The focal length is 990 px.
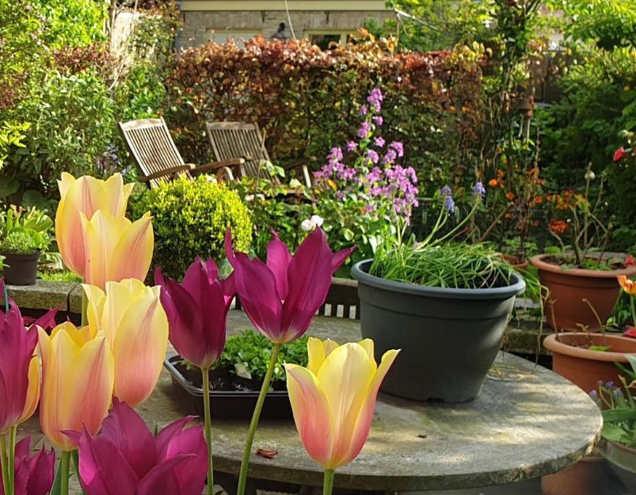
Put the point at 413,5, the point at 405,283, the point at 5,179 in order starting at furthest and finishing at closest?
the point at 413,5 → the point at 5,179 → the point at 405,283

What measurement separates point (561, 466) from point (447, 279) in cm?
53

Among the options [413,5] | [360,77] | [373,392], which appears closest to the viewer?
[373,392]

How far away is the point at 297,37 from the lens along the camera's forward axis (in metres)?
14.6

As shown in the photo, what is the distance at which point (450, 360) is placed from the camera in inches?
86.0

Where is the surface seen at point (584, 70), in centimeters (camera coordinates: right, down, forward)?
(219, -146, 829)

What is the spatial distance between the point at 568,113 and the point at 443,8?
3.27 meters

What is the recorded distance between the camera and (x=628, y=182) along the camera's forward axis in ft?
22.5

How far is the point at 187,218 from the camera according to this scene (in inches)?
201

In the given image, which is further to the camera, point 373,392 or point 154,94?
point 154,94

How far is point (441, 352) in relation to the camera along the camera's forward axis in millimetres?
2168

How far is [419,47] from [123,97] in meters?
3.40

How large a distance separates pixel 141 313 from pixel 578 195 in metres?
5.96

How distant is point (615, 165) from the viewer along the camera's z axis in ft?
23.2

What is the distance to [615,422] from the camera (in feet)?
11.8

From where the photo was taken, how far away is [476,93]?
7.66 metres

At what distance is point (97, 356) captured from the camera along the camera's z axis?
683 mm

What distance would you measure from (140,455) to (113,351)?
11 centimetres

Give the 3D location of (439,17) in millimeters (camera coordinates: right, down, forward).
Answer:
(1350, -2574, 11158)

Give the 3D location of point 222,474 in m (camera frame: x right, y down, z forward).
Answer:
(-0.23, 0.54, 2.35)

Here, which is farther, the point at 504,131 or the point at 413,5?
the point at 413,5

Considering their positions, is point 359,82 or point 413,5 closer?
point 359,82

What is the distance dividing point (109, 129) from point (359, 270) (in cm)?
507
